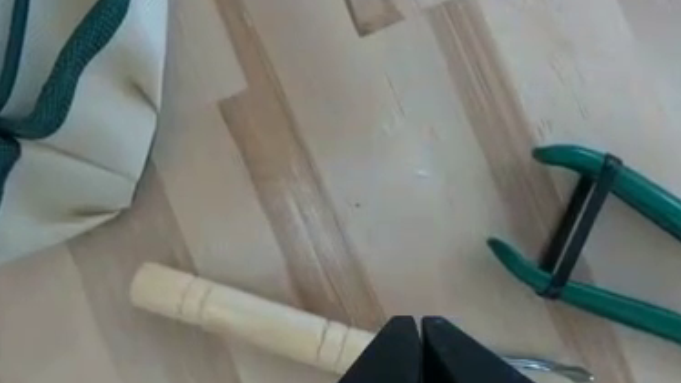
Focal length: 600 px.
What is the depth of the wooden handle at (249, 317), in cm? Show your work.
Real size ≈ 1.5 cm
Edge pixels: (242, 339), (256, 298)
Size in the image = √((256 − 242)² + (339 − 298)²) = 43 px
Depth = focal length × real size ÷ size in the image = 600 × 1.5 ÷ 43 = 20.9 cm
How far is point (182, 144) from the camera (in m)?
0.220
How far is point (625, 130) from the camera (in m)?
0.208
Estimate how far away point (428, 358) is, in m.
0.089
